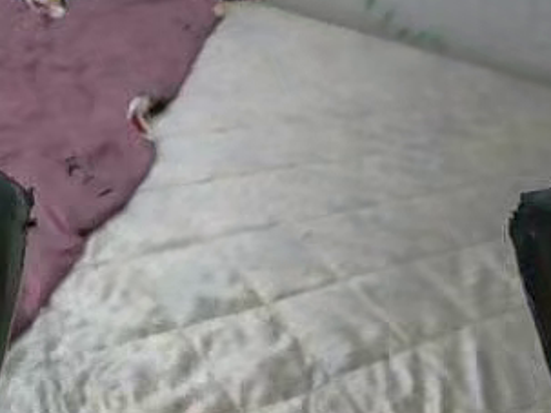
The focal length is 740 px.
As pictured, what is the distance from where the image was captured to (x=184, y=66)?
41.31 inches

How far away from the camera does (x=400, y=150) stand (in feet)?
3.36

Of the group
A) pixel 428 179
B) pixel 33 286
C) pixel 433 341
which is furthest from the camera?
pixel 428 179

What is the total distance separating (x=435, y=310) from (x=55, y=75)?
53.2 cm

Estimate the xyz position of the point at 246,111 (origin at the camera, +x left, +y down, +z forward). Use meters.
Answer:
(0.041, -0.128, 1.004)

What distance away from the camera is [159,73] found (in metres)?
0.99

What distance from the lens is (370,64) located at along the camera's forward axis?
1250 mm

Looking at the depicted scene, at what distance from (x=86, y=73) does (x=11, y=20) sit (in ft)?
0.55

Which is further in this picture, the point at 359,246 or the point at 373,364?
the point at 359,246

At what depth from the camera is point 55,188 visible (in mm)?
730

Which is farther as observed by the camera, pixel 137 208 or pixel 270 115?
pixel 270 115

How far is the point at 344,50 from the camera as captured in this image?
1.28 metres

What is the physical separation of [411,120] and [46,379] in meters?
0.71

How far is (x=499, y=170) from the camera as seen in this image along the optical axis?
1.05 metres

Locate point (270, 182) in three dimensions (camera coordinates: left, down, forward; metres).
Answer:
(0.008, -0.028, 0.879)

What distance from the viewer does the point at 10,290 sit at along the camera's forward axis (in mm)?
92

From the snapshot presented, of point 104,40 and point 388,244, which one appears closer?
point 388,244

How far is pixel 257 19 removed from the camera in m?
1.29

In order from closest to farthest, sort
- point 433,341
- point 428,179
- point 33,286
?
point 33,286 < point 433,341 < point 428,179

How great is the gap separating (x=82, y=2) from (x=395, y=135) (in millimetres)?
507

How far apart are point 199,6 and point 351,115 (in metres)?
0.34

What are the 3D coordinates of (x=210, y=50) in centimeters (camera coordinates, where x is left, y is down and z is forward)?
(10.3, -24.2, 114.1)

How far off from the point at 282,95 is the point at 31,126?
1.293ft
